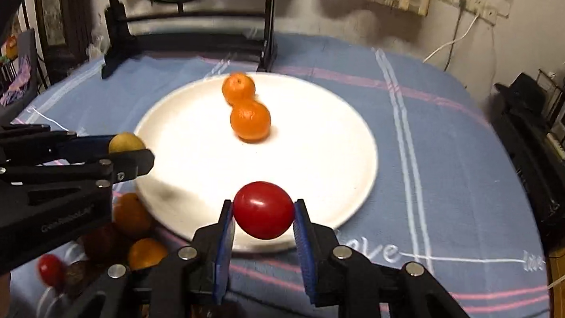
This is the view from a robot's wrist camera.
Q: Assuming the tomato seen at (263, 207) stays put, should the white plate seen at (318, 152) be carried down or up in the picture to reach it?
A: down
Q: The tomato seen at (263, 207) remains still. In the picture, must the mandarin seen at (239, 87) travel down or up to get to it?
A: down
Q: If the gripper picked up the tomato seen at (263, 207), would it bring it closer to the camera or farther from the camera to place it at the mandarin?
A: farther
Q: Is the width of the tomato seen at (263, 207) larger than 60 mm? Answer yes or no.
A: no
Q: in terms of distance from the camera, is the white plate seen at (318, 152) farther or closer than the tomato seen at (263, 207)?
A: farther
